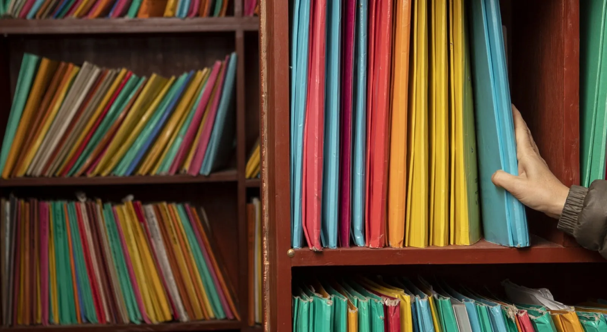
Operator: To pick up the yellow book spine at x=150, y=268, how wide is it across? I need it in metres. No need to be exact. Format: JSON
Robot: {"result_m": 0.03}
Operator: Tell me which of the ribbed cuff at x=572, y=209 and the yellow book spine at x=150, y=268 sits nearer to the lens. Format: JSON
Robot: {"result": "ribbed cuff"}
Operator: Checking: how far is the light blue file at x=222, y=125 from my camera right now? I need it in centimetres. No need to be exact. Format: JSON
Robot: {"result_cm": 179}
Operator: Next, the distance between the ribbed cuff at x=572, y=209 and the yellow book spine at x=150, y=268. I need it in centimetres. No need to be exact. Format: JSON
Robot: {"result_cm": 115}
